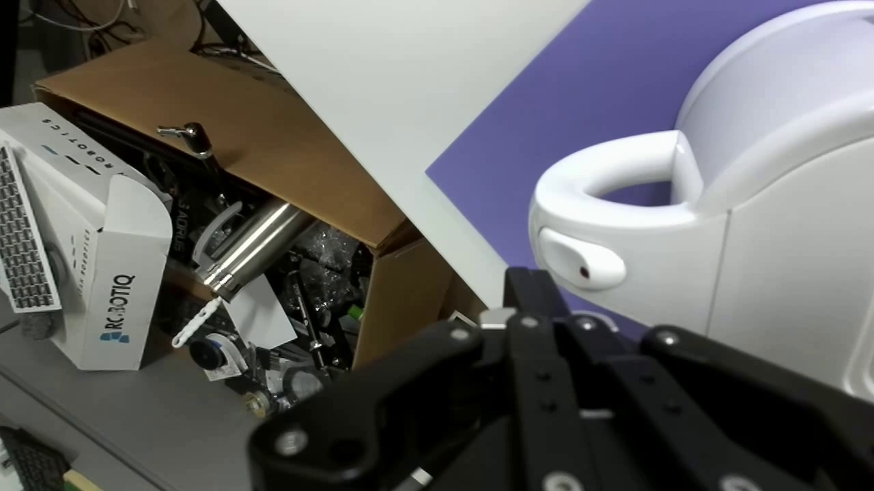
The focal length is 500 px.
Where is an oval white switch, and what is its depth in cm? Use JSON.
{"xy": [581, 261], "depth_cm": 17.2}
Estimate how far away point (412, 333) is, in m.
1.084
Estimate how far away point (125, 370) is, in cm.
114.3
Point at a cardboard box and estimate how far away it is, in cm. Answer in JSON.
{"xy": [98, 205], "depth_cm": 87.8}
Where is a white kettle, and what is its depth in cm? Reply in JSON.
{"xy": [739, 263], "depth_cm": 14.8}
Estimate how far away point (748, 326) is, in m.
0.155
